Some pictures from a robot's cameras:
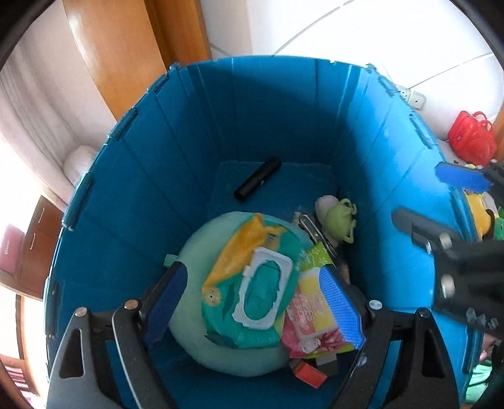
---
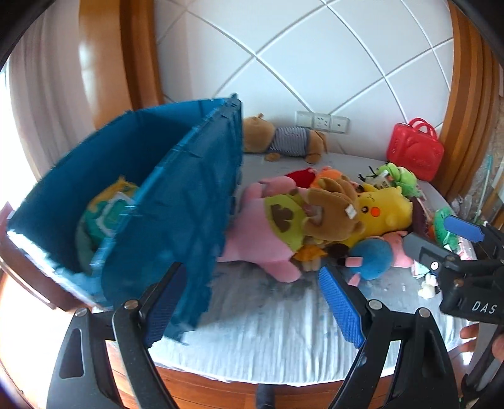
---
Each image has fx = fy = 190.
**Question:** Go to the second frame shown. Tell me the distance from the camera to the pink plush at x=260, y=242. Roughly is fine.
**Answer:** 39 centimetres

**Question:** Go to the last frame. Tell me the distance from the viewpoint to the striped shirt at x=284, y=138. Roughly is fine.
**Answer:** 73 centimetres

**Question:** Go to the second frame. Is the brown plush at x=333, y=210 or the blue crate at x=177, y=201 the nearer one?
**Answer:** the blue crate

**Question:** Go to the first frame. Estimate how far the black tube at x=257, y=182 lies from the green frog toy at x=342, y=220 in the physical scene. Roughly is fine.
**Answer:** 23 centimetres

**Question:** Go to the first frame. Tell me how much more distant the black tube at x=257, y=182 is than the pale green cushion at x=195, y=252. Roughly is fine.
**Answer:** 23 centimetres

